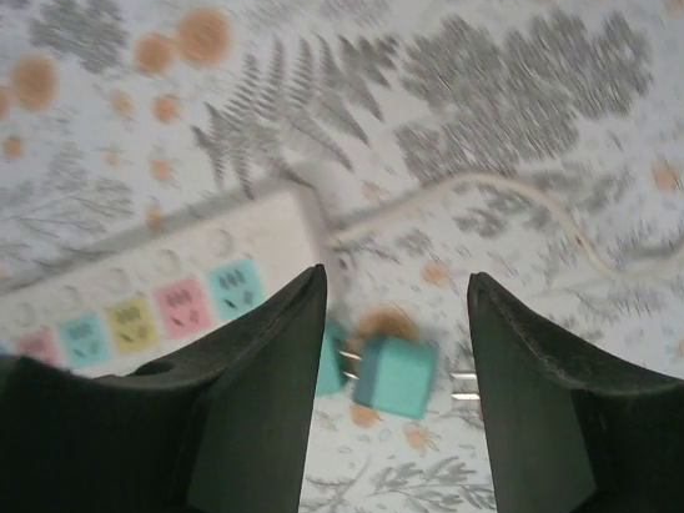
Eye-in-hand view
**Question:** For a person standing where the camera is and facing the same way, which hand, right or left, is nearer to the white power strip at (126, 310)?
**Answer:** Left

**Question:** Suppose each object is pasted where the other one was. Is the teal plug at (397, 368) now to the left or right of the white power strip at (126, 310)?
**Answer:** Left

